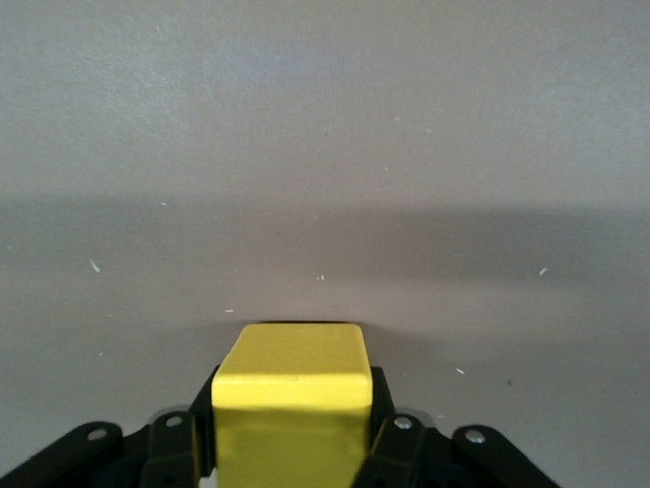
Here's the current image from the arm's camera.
Check: pixel <622, 255> nearer than 10 cm to camera? Write 1 for yes and 0 for no.
=> 0
Can you tell if the block @ <291, 390> is closer to the camera than pixel <121, 402>? Write 1 for yes and 0 for no.
=> 1
Could you estimate how far pixel <199, 425> is from the camera (cm)?
=> 12.3 cm
Give me the direct distance from pixel <13, 370> to the block @ <291, 390>. Give it in cm.
=> 15.5 cm
